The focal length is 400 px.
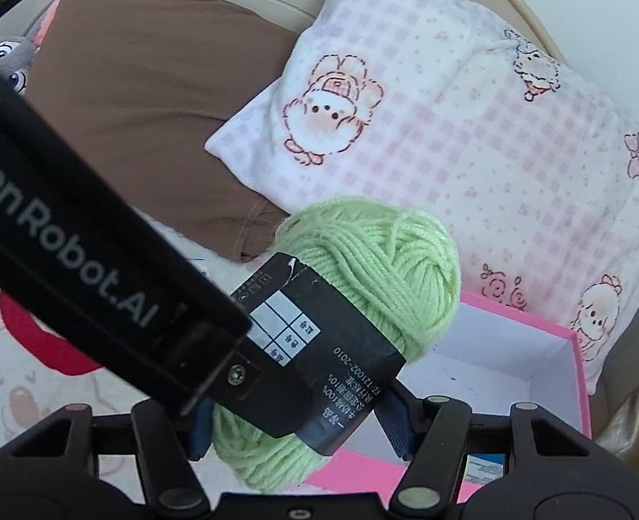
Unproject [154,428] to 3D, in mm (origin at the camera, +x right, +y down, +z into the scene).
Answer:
(-35, 36, 76)

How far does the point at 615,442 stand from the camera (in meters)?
0.531

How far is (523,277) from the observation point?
1.579ft

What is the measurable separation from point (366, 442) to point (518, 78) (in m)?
0.471

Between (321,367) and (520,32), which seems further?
(520,32)

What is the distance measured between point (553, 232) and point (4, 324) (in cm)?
70.7

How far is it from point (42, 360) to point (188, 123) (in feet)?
1.178

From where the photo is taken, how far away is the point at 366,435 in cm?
36.8

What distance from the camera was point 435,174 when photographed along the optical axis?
1.575ft

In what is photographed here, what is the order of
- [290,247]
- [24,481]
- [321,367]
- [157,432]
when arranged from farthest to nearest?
[290,247] > [321,367] > [157,432] > [24,481]

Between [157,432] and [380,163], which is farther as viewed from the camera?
[380,163]

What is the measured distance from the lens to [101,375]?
0.370m

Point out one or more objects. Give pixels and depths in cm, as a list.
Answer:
- blue packet (486, 469): 34.7 cm
- ball (375, 263): 12.0 cm

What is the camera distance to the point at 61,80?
1.821 ft

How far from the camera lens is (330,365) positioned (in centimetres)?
11.1

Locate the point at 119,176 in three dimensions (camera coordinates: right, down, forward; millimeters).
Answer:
(-295, -129, 540)

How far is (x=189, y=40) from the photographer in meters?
0.521

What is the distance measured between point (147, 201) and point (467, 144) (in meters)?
0.437
